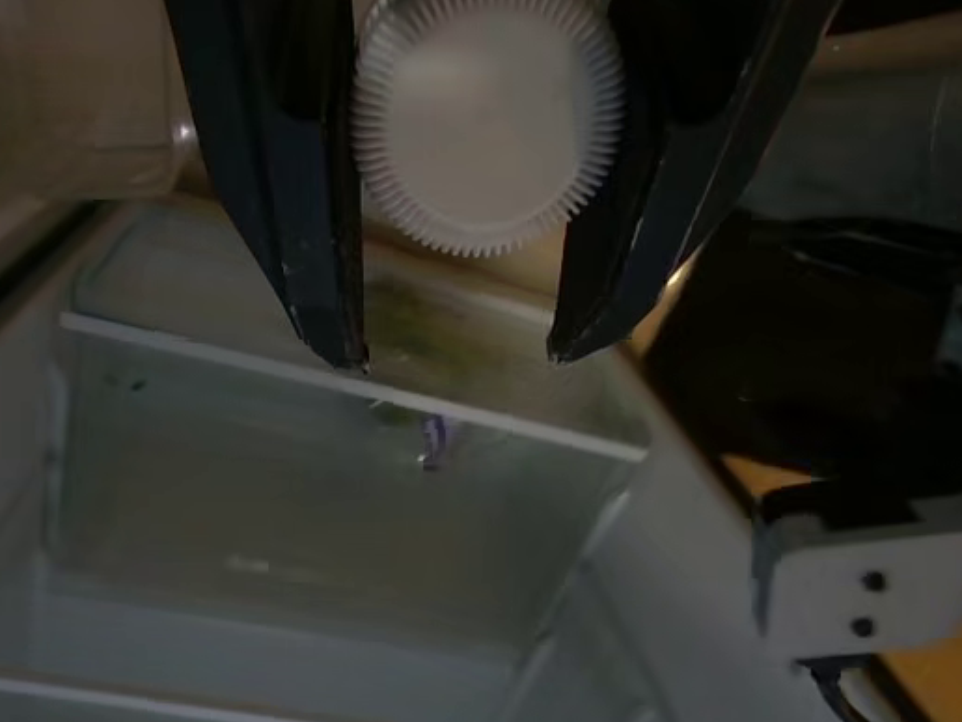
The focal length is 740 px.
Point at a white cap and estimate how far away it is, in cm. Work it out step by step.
Pixel: (487, 114)
Edge pixels: (355, 119), (619, 119)
Span in pixels = 619 − 355 = 264 px
True span ≈ 2.8 cm
Distance = focal length × true span ÷ span in pixels = 740 × 2.8 ÷ 264 = 7.8 cm
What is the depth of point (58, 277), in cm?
44.2
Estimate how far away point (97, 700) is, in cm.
36.7
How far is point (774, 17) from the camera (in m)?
0.062
